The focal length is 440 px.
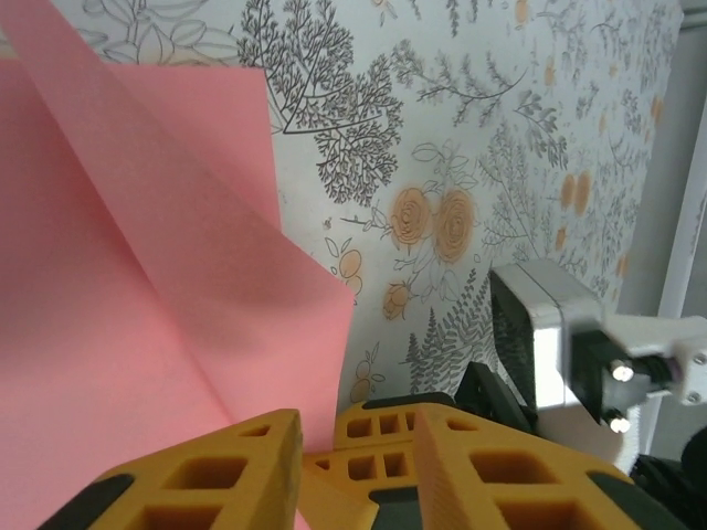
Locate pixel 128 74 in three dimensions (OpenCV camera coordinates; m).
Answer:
(-0.054, -0.047, 0.106)

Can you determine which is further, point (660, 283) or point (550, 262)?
point (660, 283)

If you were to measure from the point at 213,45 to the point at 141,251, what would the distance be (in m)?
0.06

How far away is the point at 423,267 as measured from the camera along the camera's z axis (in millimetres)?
217

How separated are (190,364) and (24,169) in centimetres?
6.8

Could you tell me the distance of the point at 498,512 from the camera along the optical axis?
0.05m

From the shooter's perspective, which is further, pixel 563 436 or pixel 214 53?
pixel 563 436

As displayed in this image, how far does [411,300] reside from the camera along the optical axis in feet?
0.70

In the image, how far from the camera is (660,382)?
0.12 m

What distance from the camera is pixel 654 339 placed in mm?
128

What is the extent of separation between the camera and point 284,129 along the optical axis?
0.14m

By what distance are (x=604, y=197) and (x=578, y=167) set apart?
0.335ft

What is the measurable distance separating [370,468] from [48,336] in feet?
0.37

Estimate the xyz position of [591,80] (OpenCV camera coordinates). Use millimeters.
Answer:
(195, -149, 347)

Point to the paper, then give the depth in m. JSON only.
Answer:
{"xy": [133, 277], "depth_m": 0.116}

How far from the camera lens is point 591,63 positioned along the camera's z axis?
0.34 meters

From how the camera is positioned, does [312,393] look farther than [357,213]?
No

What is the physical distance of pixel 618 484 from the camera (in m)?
0.06
